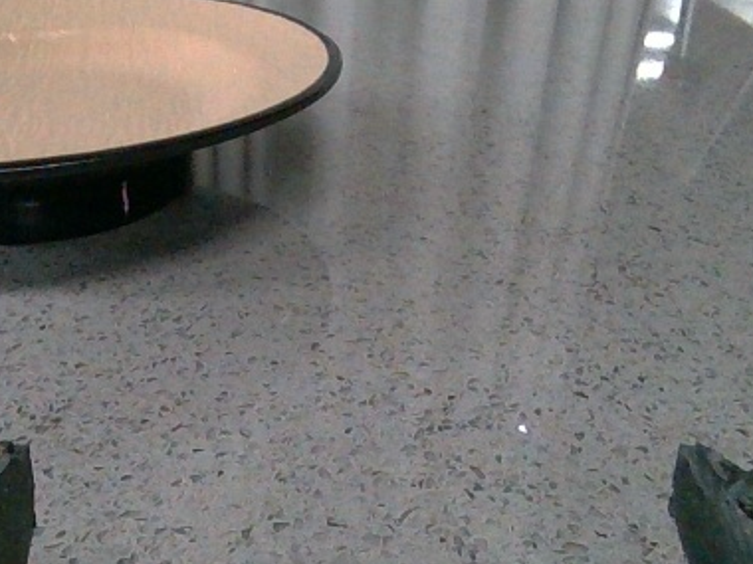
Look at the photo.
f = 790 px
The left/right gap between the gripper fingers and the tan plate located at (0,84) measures 12.3 cm to the left.
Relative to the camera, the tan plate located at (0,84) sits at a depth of 33.0 cm.
